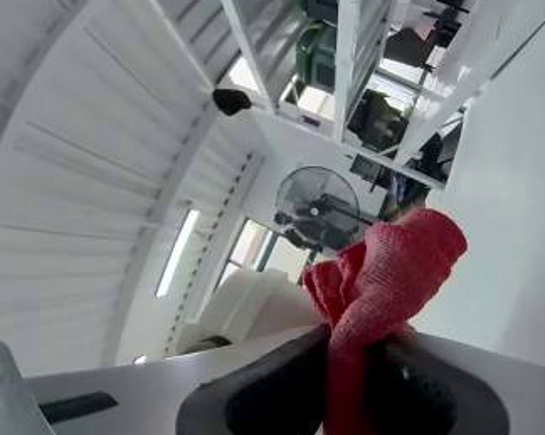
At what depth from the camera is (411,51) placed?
1.70 m

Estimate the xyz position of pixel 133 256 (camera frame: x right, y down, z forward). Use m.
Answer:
(-1.702, 0.469, 3.105)

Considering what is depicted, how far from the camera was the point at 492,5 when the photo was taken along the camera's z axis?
414mm

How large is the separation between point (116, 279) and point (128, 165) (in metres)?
1.39

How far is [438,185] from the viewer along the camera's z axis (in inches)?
45.21

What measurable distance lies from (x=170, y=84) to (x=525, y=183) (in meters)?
2.95

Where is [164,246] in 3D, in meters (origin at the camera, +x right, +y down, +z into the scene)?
(-1.441, 0.377, 3.431)

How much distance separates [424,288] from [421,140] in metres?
1.04

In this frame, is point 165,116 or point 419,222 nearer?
point 419,222

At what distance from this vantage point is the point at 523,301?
12.2cm

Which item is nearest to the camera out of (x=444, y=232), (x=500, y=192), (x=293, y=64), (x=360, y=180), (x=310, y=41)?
(x=444, y=232)

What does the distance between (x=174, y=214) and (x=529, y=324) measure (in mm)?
3744

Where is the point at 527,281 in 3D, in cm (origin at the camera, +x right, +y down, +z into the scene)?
(18.2, 5.3, 12.5)

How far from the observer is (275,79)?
1.28 m

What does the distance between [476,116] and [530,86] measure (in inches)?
6.22

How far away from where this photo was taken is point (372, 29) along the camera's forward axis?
85.9 cm

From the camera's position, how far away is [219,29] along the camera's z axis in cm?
128.3

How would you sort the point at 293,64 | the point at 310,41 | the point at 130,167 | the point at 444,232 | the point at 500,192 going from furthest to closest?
the point at 130,167 > the point at 293,64 > the point at 310,41 > the point at 500,192 > the point at 444,232

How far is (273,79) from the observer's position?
1.26 metres

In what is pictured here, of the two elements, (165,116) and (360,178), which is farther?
(360,178)

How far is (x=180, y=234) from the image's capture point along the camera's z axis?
10.498 ft

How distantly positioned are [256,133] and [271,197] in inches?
45.26

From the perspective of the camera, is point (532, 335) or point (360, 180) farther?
point (360, 180)
